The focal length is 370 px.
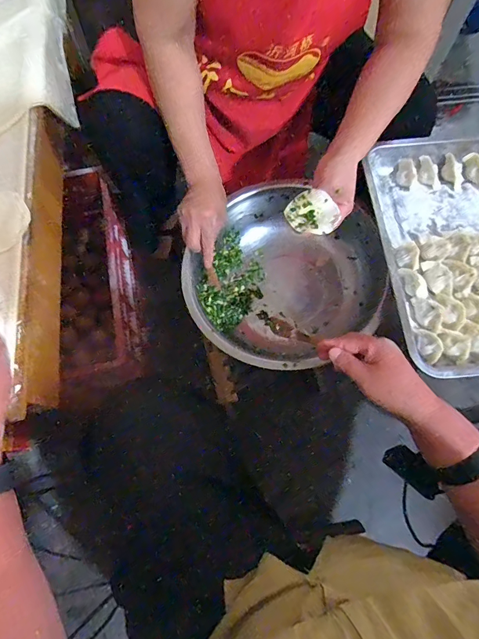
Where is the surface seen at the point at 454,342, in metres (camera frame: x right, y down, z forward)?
(0.303, 0.032, 0.522)

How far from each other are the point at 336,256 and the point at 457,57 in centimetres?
89.8

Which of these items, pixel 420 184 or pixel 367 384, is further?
pixel 420 184

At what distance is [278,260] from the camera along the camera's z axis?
73.6 centimetres

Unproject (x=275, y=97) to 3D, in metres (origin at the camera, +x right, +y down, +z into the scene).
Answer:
(0.065, -0.405, 0.677)

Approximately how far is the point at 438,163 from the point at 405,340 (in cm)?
31.6

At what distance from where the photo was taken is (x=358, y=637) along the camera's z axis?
0.250 meters

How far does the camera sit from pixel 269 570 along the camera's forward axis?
382 mm

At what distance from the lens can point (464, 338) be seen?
0.519 meters

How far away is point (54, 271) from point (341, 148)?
1.601 ft

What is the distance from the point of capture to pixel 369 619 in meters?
0.264

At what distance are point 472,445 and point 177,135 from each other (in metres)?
0.588

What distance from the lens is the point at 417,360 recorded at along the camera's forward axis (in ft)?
1.801

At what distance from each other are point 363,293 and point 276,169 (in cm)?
34.3

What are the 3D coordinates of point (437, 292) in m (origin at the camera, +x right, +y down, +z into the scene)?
(0.296, -0.040, 0.556)

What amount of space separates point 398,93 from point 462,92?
2.740 feet

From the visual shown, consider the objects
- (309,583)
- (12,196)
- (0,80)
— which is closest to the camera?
(309,583)

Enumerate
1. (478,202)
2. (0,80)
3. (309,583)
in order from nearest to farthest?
1. (309,583)
2. (0,80)
3. (478,202)

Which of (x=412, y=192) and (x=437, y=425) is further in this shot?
(x=412, y=192)

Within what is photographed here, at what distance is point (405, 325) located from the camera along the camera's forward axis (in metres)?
0.560

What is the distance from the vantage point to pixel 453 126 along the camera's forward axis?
130.3 centimetres

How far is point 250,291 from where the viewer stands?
0.721 m

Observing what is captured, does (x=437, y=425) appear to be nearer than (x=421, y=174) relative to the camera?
Yes
